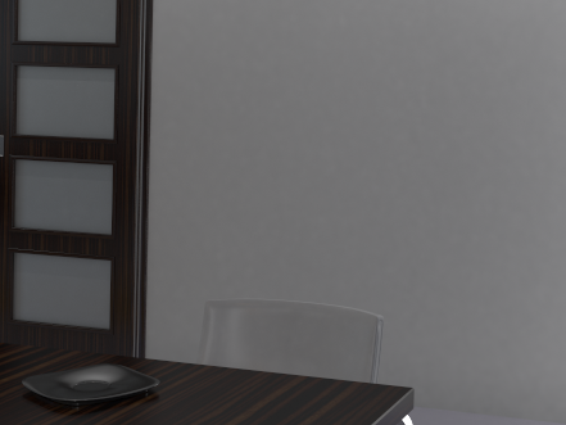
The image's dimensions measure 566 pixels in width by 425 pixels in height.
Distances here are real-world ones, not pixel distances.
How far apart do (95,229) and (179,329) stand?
2.08ft

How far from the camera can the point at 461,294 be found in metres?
4.85

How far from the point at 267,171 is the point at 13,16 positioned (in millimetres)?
1501

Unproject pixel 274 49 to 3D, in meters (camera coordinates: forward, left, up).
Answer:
(5.07, 0.04, 0.72)

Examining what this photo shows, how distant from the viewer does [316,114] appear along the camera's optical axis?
5.02 metres

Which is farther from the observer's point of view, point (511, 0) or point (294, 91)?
point (294, 91)

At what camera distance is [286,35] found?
5037mm

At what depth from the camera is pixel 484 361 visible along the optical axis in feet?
15.9

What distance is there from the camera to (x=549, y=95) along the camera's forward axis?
181 inches

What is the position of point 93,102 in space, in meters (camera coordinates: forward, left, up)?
(5.49, 0.89, 0.52)

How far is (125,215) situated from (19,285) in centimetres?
69

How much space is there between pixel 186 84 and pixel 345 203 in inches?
36.6

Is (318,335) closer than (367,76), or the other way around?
(318,335)

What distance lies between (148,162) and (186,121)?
272 millimetres

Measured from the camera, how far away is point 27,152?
5641 millimetres

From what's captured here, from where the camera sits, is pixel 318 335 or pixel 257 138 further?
pixel 257 138

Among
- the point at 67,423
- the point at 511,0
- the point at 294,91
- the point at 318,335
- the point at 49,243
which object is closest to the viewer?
the point at 67,423

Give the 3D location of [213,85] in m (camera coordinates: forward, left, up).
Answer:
(5.20, 0.31, 0.58)

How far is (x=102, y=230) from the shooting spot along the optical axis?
5545 mm

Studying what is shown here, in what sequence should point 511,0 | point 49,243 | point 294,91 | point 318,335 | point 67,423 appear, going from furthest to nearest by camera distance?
point 49,243, point 294,91, point 511,0, point 318,335, point 67,423

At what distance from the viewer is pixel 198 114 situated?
524 centimetres

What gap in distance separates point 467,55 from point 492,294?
102 centimetres

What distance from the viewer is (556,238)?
466 cm
